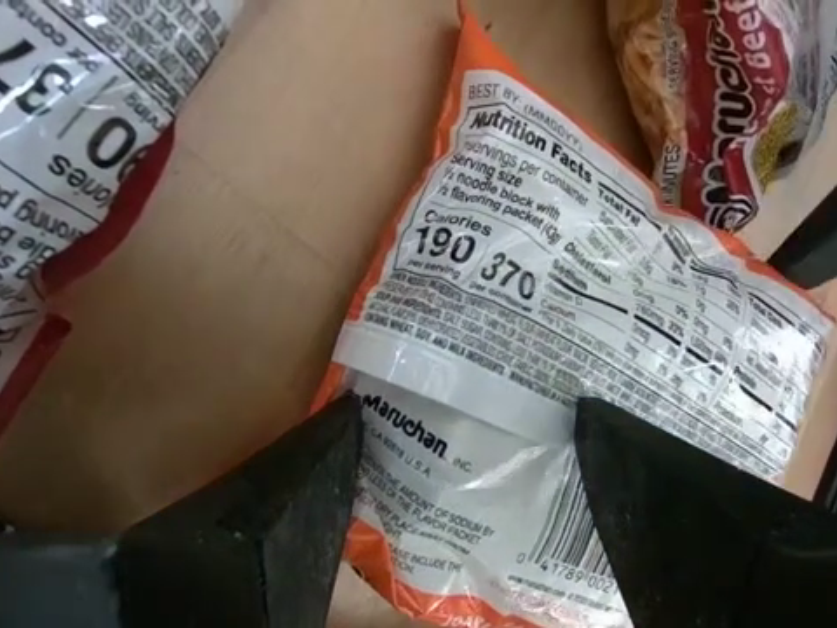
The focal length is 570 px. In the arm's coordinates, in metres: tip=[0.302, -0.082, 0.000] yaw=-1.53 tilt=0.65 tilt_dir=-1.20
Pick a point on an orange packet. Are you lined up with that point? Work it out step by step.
Orange packet: pixel (583, 384)
Where the gripper would land if it went straight down: (465, 418)
Offset right in the picture ≈ 0.013 m
Offset up in the picture ≈ 0.008 m
Picture right, in the arm's axes = (cos(yaw), sin(yaw)) = (cos(-1.53), sin(-1.53)) = (0.041, -0.999)
Picture up, in the arm's axes = (-sin(yaw), cos(yaw)) = (0.999, 0.041)
Move = offset right × picture right + offset up × picture up = 0.013 × (0.041, -0.999) + 0.008 × (0.999, 0.041) = (0.009, -0.013) m
Goal = tip + move = (0.302, -0.082) + (0.009, -0.013) = (0.311, -0.095) m
Distance to move = √(0.009² + (-0.013)²) = 0.016 m
Lined up (within 0.02 m)? 0.016 < 0.02, so yes
